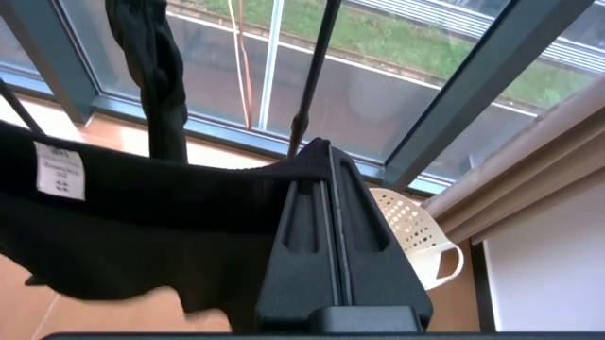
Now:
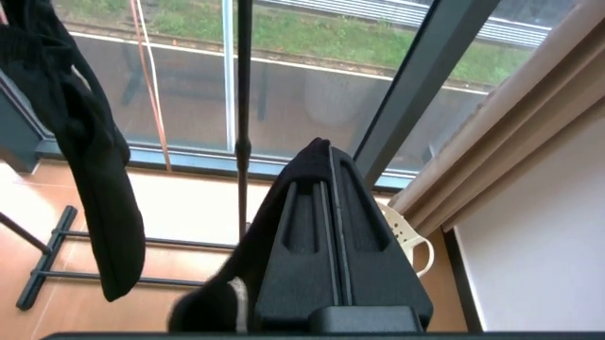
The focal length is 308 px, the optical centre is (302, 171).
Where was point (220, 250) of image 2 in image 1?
hidden
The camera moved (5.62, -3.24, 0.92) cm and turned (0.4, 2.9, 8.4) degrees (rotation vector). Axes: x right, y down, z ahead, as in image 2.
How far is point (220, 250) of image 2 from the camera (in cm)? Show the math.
Same point in image 1: hidden, so can't triangulate
Estimated depth ≈ 117.6 cm
